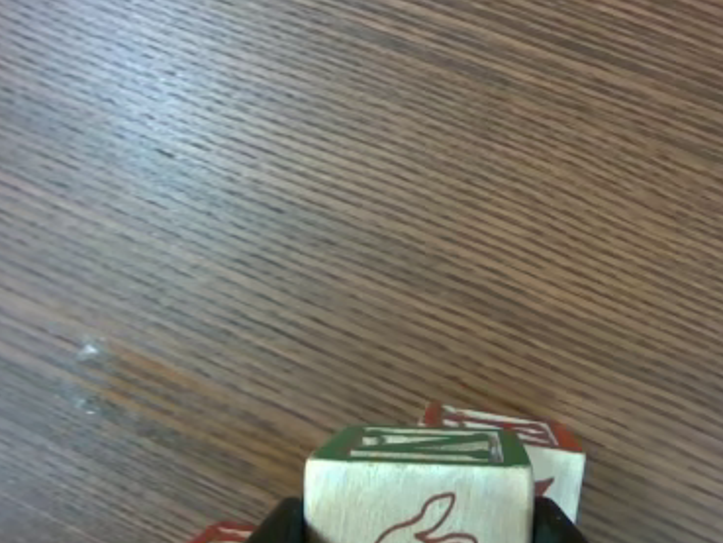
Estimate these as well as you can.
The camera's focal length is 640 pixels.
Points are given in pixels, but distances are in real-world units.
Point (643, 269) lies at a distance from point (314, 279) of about 74 mm.
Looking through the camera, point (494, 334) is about 140 mm away.
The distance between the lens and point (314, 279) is 148 mm.
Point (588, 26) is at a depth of 140 mm.
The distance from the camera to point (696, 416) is 131 mm.
